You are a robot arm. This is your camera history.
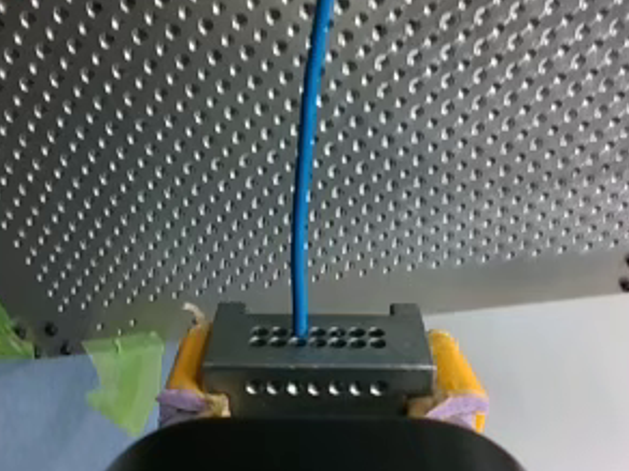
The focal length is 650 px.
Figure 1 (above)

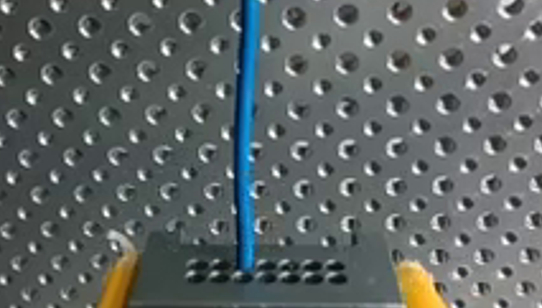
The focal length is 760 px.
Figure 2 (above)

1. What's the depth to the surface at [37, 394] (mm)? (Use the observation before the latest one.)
698 millimetres.
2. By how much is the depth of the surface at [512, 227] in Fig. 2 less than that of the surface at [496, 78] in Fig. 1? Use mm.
71 millimetres.
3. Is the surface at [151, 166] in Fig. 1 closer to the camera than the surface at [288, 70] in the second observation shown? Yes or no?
No.
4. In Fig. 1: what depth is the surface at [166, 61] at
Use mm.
398 millimetres.
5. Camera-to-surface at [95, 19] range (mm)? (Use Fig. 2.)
301 millimetres.
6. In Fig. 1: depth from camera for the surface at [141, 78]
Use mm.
407 millimetres.
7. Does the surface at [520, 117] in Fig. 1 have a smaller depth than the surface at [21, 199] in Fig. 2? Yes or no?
No.
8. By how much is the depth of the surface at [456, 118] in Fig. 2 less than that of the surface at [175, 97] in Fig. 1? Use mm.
102 millimetres.
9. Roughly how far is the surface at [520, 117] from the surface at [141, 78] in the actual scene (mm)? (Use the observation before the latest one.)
247 millimetres.
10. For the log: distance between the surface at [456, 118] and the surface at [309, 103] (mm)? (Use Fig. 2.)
61 millimetres.
